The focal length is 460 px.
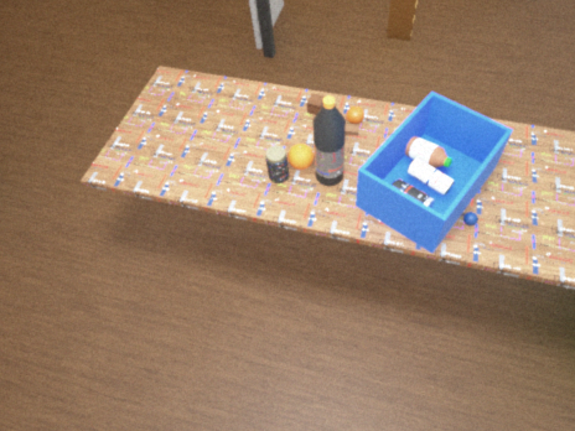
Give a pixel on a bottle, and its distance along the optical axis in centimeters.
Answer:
(428, 152), 133.2 centimeters

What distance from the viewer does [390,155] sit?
1.324m

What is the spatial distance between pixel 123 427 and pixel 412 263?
1346 millimetres

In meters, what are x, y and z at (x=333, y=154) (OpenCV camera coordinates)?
(0.130, -0.171, 1.273)

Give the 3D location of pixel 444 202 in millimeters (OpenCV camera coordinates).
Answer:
(462, -38, 1328)

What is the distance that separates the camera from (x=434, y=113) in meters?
1.387

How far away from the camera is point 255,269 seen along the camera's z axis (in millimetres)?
2131

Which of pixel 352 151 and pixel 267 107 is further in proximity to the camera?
pixel 267 107

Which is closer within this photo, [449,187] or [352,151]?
[449,187]

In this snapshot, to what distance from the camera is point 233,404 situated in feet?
5.991

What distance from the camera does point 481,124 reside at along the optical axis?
4.236 feet

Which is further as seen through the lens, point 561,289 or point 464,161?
point 561,289

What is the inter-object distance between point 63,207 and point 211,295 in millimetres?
946

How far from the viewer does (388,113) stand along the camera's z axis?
154.4 centimetres

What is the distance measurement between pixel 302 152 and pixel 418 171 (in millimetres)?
346

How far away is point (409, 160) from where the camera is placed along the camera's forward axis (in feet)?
4.670

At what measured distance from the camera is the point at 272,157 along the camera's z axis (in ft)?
4.355

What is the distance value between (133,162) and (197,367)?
89.1 cm

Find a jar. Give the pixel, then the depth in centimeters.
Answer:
[276, 164], 133.6 centimeters
